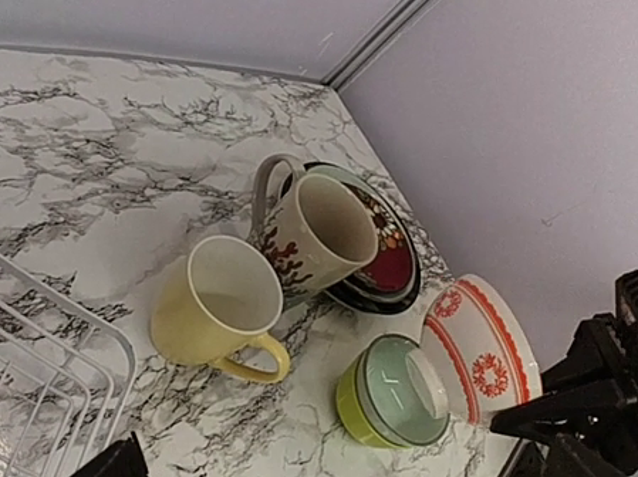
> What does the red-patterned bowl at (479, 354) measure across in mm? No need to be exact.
58 mm
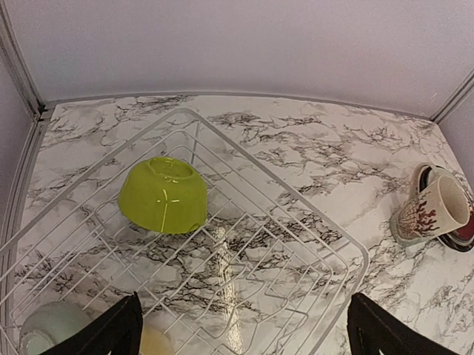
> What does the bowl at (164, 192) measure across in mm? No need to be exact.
99 mm
